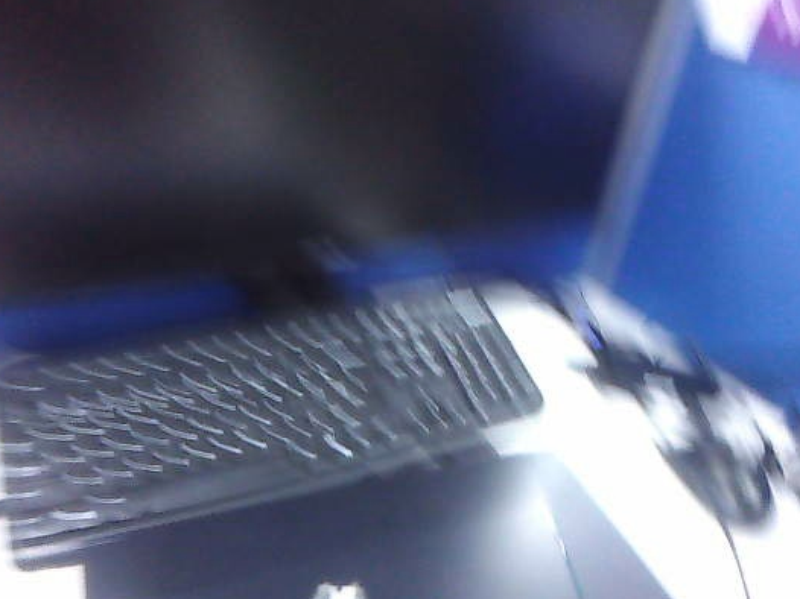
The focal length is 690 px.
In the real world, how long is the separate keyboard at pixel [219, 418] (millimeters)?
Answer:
about 419 millimeters
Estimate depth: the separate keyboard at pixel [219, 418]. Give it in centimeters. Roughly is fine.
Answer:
about 52 centimeters
